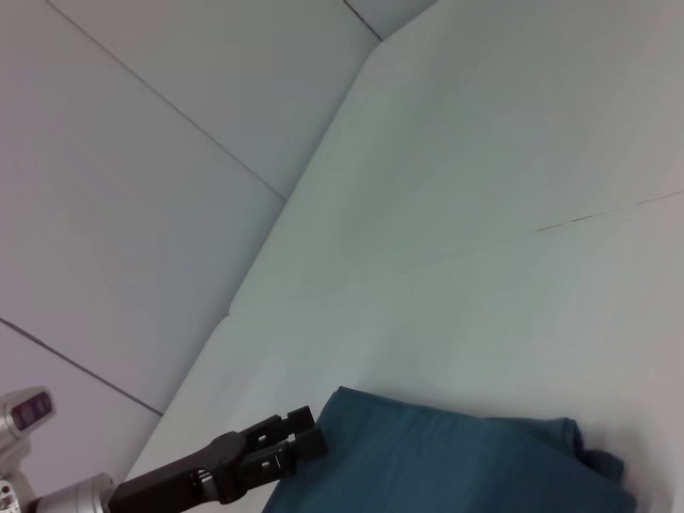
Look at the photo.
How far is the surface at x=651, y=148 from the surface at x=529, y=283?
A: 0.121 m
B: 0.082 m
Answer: A
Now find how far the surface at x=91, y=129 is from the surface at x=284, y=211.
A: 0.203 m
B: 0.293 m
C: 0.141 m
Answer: B
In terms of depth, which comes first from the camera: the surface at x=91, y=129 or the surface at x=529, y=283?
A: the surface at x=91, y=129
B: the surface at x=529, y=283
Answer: B
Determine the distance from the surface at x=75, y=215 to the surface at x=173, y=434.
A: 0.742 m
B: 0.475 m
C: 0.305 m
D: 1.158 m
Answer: C
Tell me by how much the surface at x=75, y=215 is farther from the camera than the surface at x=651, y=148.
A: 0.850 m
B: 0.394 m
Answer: B
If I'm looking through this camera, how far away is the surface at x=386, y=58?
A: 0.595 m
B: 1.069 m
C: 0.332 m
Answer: B
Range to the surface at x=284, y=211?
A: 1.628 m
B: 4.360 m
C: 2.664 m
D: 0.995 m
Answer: D
